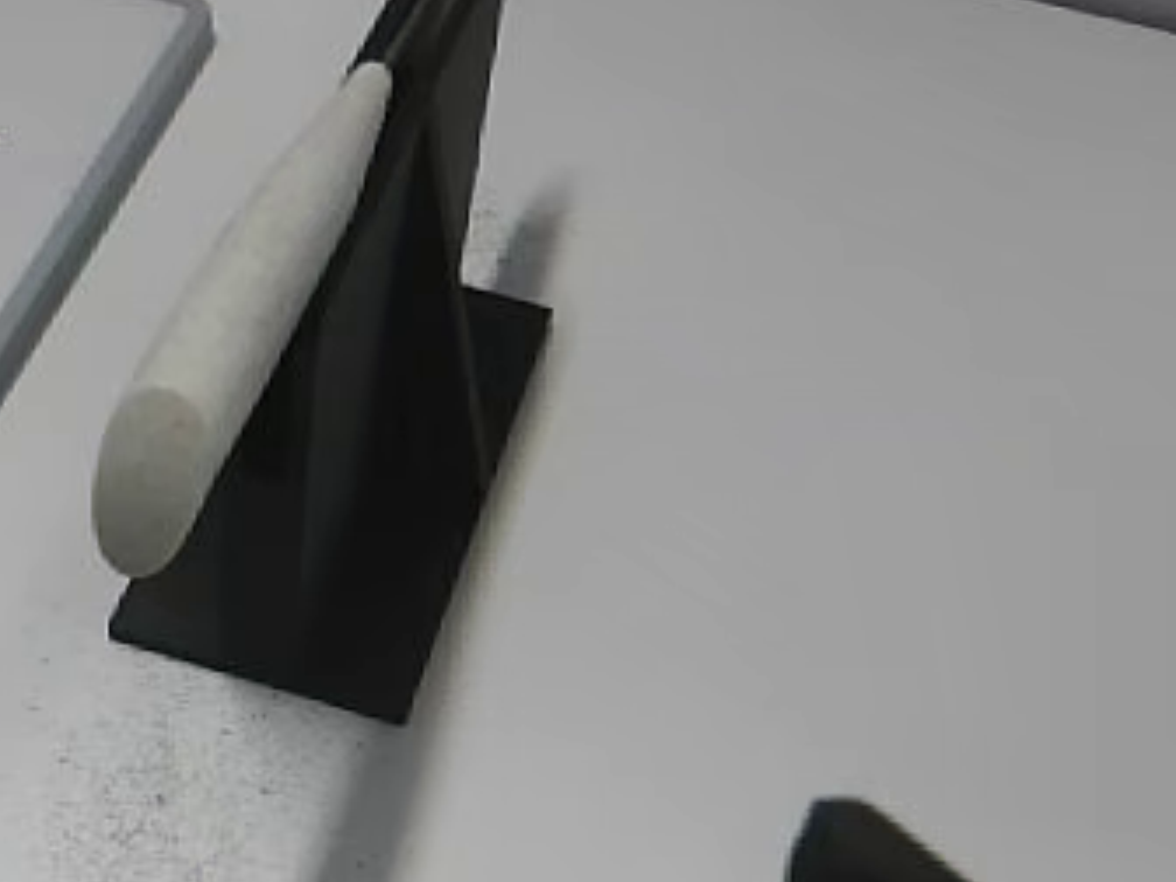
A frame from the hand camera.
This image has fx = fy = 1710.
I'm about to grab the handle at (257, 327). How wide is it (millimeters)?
Roughly 20 mm.
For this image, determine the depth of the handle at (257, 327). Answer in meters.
Its depth is about 0.294 m.
